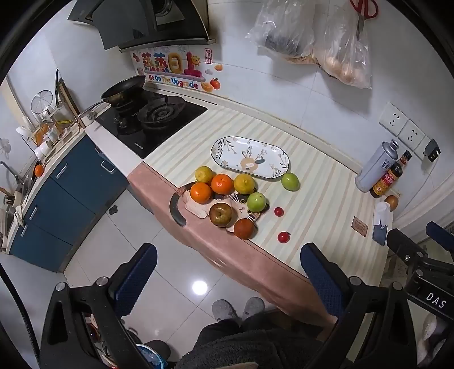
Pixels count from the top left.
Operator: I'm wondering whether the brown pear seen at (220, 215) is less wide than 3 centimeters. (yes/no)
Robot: no
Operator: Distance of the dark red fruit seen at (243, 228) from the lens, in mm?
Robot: roughly 433 millimeters
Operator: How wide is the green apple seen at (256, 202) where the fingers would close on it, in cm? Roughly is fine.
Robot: roughly 6 centimeters
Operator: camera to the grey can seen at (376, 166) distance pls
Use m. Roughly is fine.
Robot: roughly 0.43 meters
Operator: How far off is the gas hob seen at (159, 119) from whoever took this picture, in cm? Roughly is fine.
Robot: roughly 71 centimeters
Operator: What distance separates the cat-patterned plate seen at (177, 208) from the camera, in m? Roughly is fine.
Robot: roughly 0.52 meters
